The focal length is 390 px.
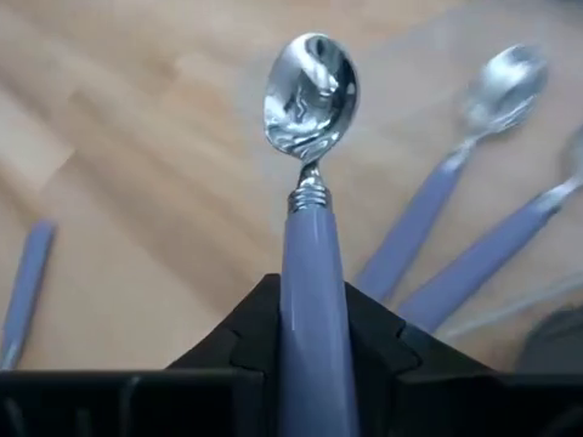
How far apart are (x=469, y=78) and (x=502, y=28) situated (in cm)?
4.3

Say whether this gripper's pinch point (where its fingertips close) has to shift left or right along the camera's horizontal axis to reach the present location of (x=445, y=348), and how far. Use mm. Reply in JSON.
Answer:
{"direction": "right", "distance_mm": 21}

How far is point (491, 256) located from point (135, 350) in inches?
7.85

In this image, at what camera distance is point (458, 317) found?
0.195 m

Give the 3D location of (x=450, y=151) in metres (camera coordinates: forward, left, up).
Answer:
(0.231, -0.090, 0.039)

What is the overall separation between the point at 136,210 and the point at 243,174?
0.078 m

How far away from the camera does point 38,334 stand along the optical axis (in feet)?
0.789

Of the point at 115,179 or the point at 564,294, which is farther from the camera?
the point at 115,179

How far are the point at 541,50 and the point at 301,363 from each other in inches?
10.27

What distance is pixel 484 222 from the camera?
0.211 metres

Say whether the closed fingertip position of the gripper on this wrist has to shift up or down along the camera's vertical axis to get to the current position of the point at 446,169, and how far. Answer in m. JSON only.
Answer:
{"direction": "up", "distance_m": 0.047}

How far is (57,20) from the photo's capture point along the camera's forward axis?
0.372 meters

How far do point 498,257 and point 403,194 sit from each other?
0.058 meters

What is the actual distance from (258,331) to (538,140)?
21.7 cm

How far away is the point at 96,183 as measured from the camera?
0.914 ft

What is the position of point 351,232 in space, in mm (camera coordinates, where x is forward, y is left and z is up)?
(224, -33, -8)

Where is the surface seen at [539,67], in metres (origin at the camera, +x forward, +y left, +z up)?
(0.223, -0.137, 0.083)

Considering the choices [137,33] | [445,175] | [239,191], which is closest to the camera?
[445,175]

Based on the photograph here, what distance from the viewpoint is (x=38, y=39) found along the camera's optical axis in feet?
1.201

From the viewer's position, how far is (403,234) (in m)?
0.215

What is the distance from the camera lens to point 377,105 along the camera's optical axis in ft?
0.832

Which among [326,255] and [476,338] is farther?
[476,338]

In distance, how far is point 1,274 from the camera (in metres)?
0.265

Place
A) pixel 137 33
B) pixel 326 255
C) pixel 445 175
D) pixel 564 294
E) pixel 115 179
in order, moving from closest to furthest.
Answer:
pixel 326 255 < pixel 564 294 < pixel 445 175 < pixel 115 179 < pixel 137 33

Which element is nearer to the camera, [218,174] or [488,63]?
[488,63]

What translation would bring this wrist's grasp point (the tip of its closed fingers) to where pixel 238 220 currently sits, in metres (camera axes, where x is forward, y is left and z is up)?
(0.133, 0.037, 0.018)

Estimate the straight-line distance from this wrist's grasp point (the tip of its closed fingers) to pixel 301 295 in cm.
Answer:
2.8
